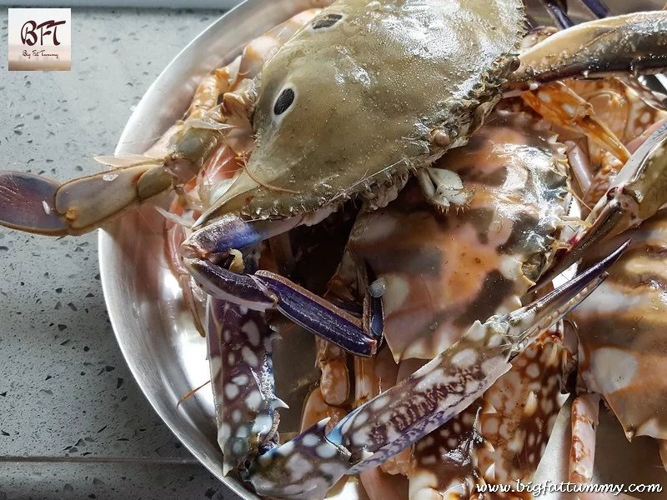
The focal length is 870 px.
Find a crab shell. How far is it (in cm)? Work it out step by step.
Location: (469, 238)
Edge pixels: (387, 341), (554, 136)
Size in pixels = √((554 − 387)² + (341 − 136)²) = 264 px
Real size ≈ 8.0 cm
Depth = focal length × real size / size in pixels = 870 × 8.0 / 264 = 26.4 cm
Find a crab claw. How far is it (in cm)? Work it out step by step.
Location: (454, 375)
Edge pixels: (349, 450), (627, 245)
Size in pixels = √((627 − 349)² + (450 − 245)²) = 345 px
Real size ≈ 9.3 cm
Depth = focal length × real size / size in pixels = 870 × 9.3 / 345 = 23.5 cm
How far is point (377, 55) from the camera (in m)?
0.26
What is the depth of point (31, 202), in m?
0.28
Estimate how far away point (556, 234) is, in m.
0.27
